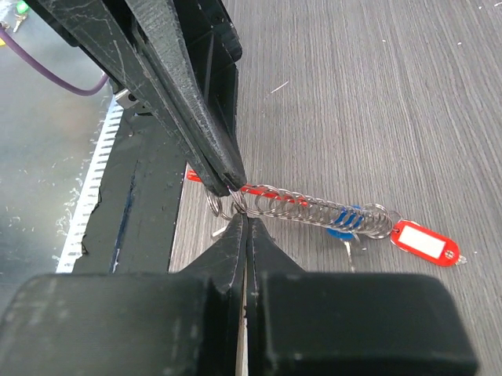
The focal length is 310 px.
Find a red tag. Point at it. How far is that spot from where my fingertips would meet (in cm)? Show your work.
Where the fingertips would meet: pixel (246, 224), depth ≈ 14.9 cm
Red tag: pixel (410, 236), depth ≈ 22.2 cm
Ahead = object depth − fingertip depth = 22.2 − 14.9 = 7.3 cm
Right of the fingertips ≈ 11.8 cm
Down from the fingertips ≈ 1.8 cm
Distance = √(ahead² + right² + down²) = √(7.3² + 11.8² + 1.8²) = 14.0 cm
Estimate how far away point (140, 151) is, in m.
0.353
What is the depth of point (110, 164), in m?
0.356
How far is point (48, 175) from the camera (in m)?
0.376
